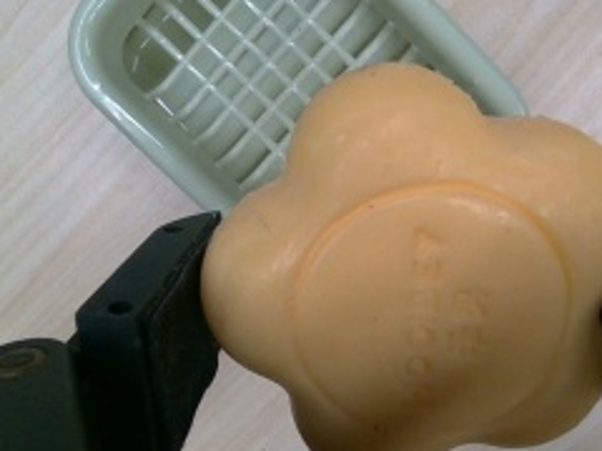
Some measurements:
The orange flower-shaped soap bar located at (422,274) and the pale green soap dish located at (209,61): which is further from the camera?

pale green soap dish

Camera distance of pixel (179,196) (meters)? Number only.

0.199

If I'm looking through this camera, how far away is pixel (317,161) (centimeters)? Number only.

7.5

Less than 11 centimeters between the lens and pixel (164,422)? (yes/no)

yes

